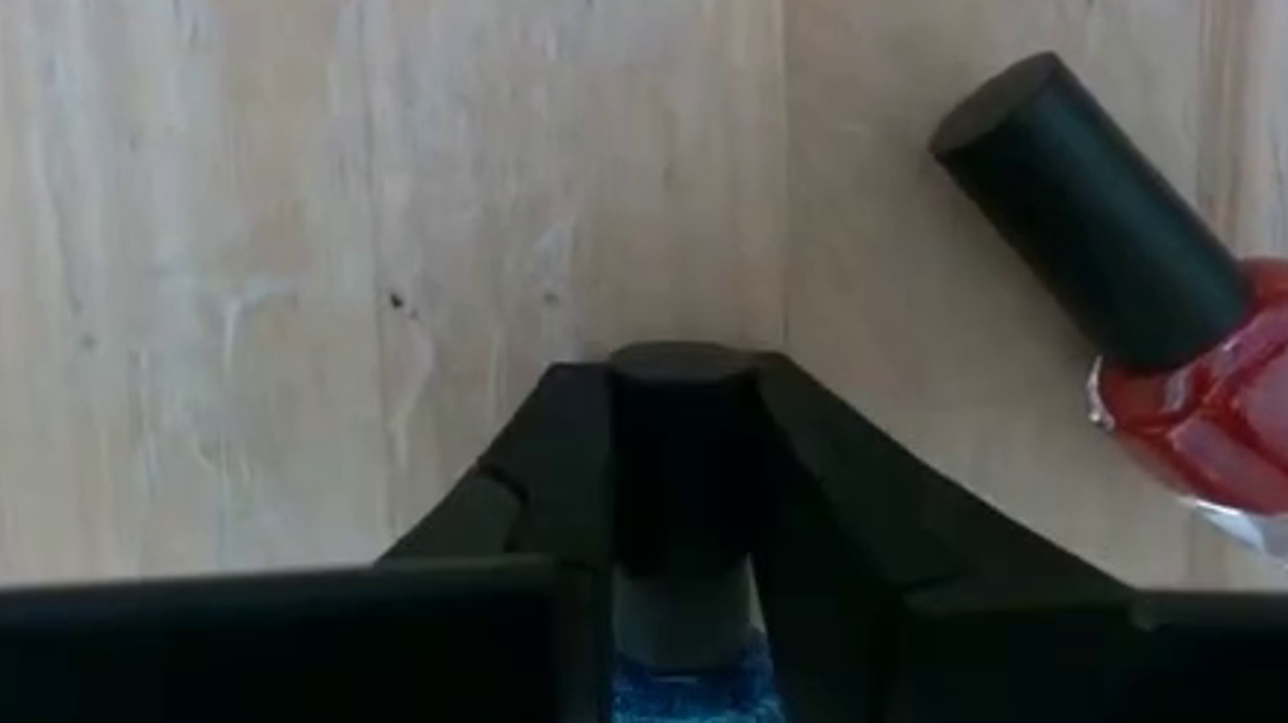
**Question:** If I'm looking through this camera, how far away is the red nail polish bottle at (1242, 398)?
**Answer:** 8.5 centimetres from the camera.

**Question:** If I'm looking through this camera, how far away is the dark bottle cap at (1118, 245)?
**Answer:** 8.2 centimetres from the camera.

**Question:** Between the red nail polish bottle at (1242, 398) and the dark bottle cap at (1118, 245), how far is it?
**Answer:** Best guess: 1.9 centimetres.

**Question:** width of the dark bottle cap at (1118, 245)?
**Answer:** Something like 1.3 centimetres.

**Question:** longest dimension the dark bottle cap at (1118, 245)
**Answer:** I'd put the dark bottle cap at (1118, 245) at 3.1 centimetres.

